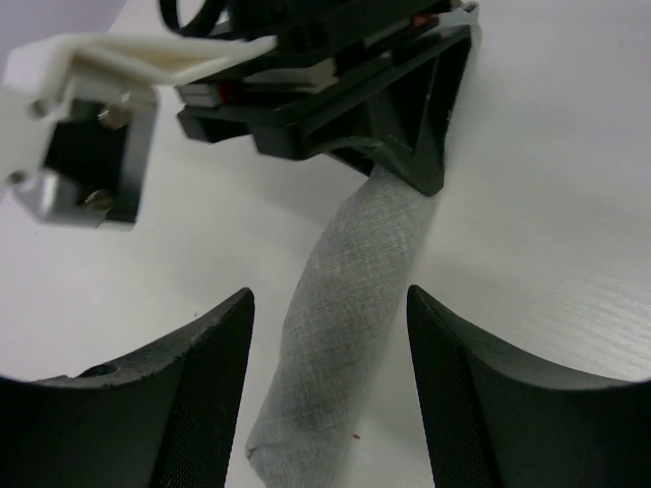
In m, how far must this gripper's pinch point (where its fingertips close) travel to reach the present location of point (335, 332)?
0.041

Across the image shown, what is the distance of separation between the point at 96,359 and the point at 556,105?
35.1 cm

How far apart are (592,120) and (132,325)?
320 mm

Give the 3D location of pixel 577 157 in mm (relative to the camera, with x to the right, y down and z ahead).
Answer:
(123, -44, 197)

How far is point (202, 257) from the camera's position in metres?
0.286

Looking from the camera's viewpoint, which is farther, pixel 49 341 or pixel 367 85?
pixel 49 341

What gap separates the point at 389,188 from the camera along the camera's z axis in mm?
196

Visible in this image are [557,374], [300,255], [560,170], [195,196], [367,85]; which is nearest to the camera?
[557,374]

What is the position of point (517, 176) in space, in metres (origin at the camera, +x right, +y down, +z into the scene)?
(0.097, -0.036, 0.207)

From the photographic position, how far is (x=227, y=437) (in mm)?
112

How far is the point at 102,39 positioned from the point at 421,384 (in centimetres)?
12.4

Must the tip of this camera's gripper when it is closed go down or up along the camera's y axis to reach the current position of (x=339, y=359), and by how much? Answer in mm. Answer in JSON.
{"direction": "down", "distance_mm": 33}

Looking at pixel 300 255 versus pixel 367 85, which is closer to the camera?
pixel 367 85

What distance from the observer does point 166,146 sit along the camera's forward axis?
1.139 feet

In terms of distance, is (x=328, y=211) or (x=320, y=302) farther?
(x=328, y=211)

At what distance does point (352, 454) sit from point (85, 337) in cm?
23.8

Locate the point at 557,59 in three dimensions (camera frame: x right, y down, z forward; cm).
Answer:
(12.5, -10.3, 21.7)

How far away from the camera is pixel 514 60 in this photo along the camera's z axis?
0.228m

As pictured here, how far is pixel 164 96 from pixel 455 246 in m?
0.310

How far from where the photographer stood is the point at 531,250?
0.192 metres

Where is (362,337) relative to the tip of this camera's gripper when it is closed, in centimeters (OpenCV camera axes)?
(1.6, 2.4, 3.7)

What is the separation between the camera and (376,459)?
7.58 inches

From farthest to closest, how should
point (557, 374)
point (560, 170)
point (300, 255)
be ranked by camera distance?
point (300, 255), point (560, 170), point (557, 374)

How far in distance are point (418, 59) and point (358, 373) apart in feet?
0.440

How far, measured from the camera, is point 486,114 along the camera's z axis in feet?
0.739

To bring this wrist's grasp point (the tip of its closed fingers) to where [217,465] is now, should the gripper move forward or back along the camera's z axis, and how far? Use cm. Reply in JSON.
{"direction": "back", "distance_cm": 4.7}

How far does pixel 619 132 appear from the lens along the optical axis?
19.1cm
